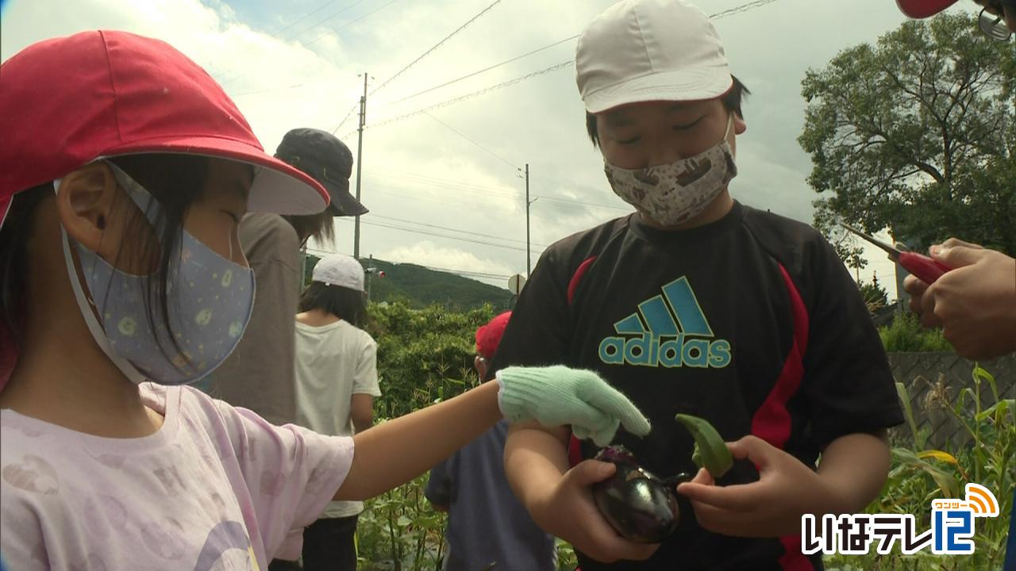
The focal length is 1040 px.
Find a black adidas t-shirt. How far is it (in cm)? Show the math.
Pixel: (712, 350)
Endpoints: (539, 264), (889, 426)
Span in pixels = √((889 - 539)² + (426 - 264)²) = 386 px
Physical span ≈ 36.3 cm
Distance = focal length × physical span / span in pixels = 1040 × 36.3 / 386 = 97.8 cm
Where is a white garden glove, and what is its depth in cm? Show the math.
Pixel: (567, 402)
Endpoints: (498, 384), (648, 423)
Span in pixels = √((648 - 498)² + (423 - 384)²) = 155 px
Physical span ≈ 13.2 cm
Distance = focal length × physical span / span in pixels = 1040 × 13.2 / 155 = 88.6 cm
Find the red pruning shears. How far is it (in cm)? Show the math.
Pixel: (907, 258)
Endpoints: (839, 224), (940, 277)
Span in pixels = √((940 - 839)² + (277 - 224)²) = 114 px
Physical span ≈ 11.1 cm
Distance = focal length × physical span / span in pixels = 1040 × 11.1 / 114 = 101.3 cm
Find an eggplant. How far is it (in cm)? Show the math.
Pixel: (636, 499)
Endpoints: (598, 454), (667, 535)
Span in pixels = √((667 - 598)² + (535 - 454)²) = 106 px
Physical span ≈ 8.9 cm
Distance = focal length × physical span / span in pixels = 1040 × 8.9 / 106 = 87.3 cm
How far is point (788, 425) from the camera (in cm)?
94.7
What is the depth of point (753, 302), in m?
0.97
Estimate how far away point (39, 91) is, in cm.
72.1
